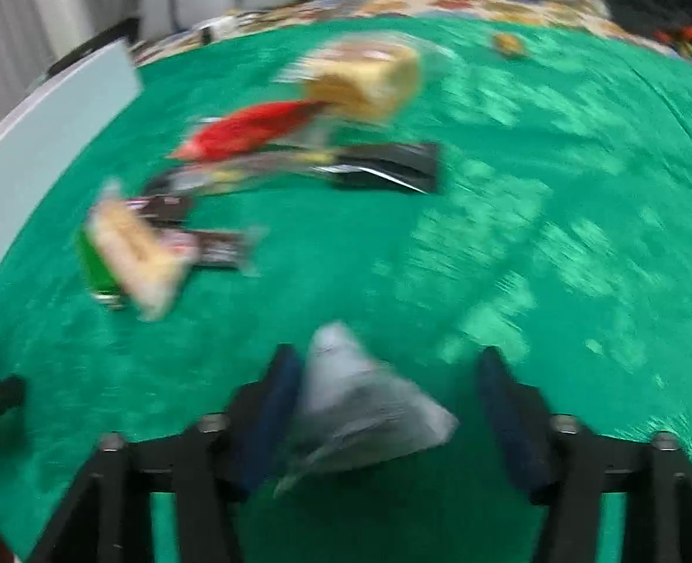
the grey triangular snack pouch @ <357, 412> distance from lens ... 10.7 centimeters.
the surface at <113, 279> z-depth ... 17.5 centimeters.
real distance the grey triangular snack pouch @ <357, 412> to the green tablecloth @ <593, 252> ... 14.0 centimeters.
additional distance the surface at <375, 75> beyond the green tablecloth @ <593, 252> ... 6.7 centimeters.
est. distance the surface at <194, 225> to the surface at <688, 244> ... 30.5 centimeters.
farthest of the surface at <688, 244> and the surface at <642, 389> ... The surface at <688, 244>.
